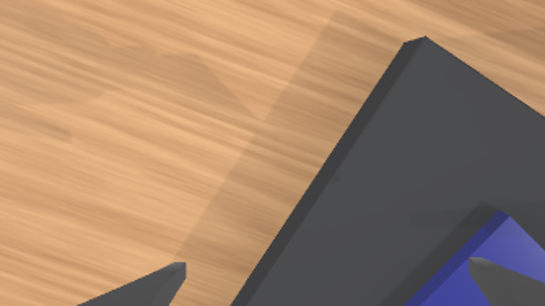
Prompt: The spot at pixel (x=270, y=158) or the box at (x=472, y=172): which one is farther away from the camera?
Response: the spot at pixel (x=270, y=158)

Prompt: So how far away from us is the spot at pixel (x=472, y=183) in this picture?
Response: 176 millimetres

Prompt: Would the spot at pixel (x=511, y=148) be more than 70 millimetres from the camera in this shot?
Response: yes

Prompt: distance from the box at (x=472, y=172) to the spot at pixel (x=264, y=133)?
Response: 89 millimetres

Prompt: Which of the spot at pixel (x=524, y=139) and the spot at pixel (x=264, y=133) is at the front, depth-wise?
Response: the spot at pixel (x=524, y=139)

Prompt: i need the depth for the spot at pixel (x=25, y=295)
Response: 234 millimetres

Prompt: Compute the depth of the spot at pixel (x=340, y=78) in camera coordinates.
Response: 209 millimetres

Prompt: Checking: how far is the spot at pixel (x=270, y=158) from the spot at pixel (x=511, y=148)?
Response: 100 millimetres

